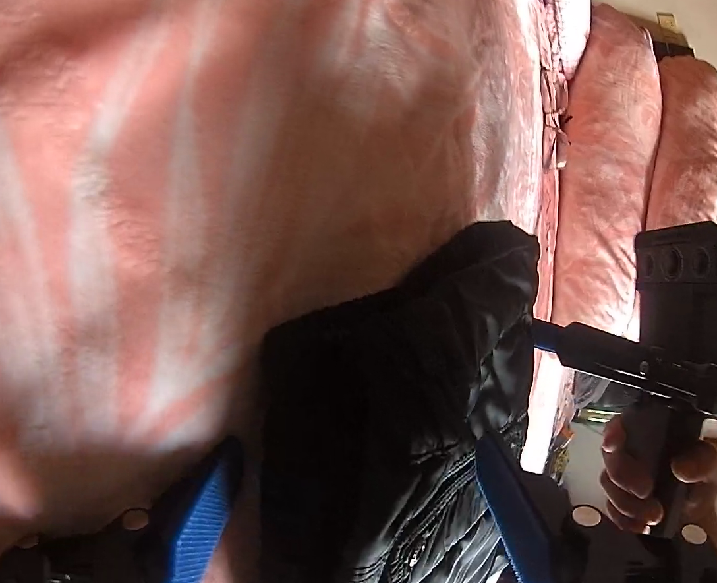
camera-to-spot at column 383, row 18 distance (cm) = 12.2
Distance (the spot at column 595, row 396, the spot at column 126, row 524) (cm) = 199.4
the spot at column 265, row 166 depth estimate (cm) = 9.2
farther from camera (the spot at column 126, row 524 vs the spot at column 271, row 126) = spot at column 271, row 126
